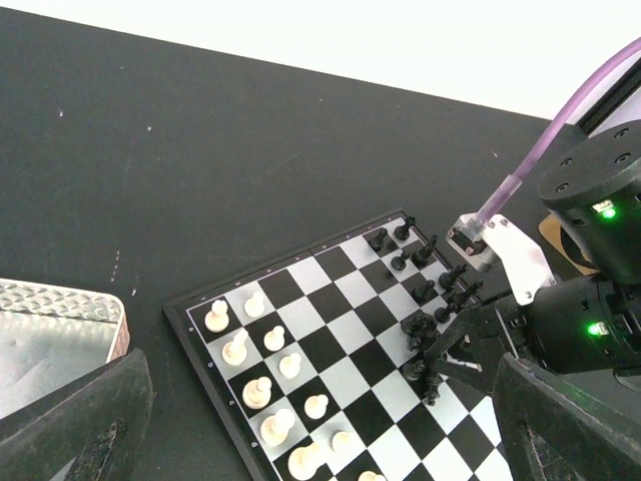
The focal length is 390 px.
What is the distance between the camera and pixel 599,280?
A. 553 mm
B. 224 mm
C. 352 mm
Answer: B.
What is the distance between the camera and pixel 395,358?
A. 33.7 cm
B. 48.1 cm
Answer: A.
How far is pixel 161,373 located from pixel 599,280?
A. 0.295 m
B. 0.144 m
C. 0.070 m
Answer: A.
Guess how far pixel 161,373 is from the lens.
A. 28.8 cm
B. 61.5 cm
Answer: A.
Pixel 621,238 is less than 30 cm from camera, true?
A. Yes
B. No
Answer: A.
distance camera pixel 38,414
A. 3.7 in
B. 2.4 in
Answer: B.
